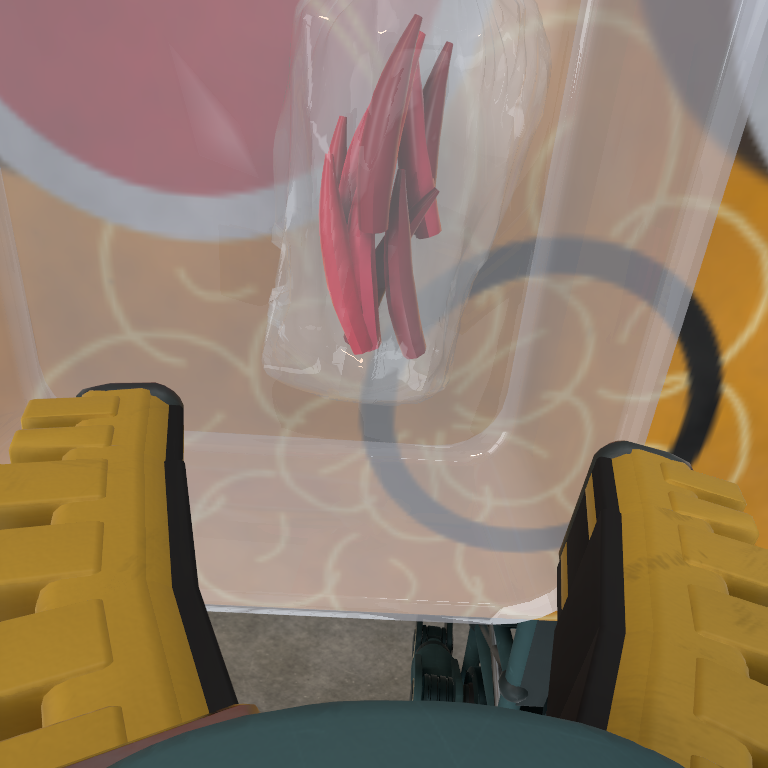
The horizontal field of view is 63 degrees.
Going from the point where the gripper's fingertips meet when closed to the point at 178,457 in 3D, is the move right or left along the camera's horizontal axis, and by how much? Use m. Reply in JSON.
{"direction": "left", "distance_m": 0.032}

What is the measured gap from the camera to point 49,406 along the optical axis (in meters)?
0.10

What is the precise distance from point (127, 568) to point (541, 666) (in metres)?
0.68

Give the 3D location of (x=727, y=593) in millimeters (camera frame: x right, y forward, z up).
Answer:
(47, 85, -28)

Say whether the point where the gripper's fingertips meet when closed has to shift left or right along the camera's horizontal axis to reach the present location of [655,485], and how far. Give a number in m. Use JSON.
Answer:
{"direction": "right", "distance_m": 0.045}

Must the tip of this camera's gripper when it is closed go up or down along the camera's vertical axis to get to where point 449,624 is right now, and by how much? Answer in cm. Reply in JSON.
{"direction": "down", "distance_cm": 37.1}

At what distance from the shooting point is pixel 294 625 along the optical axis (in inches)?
52.25

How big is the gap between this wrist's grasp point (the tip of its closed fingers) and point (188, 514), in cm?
4.1

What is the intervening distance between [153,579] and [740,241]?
0.21 m

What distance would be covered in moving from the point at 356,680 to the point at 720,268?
1.40 meters

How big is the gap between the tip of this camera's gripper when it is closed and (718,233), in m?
0.16

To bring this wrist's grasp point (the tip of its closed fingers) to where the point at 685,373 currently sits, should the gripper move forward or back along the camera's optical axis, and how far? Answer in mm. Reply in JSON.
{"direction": "forward", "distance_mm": 114}

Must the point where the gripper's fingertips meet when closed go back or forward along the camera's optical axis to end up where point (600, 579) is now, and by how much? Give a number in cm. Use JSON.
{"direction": "back", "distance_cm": 3.0}

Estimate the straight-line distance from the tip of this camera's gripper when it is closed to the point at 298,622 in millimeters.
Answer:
1313

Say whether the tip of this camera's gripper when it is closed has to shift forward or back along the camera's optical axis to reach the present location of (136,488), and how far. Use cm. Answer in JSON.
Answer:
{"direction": "back", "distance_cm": 3.1}

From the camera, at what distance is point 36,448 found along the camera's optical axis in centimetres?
9.0

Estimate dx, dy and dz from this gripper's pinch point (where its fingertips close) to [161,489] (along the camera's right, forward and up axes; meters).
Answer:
(-0.032, -0.028, 0.008)

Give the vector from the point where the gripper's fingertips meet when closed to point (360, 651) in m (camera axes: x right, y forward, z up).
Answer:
(-0.052, 1.249, -0.564)

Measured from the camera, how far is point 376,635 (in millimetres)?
1343

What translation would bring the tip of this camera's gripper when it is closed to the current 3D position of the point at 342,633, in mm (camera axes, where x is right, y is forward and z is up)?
(-89, 1223, -514)
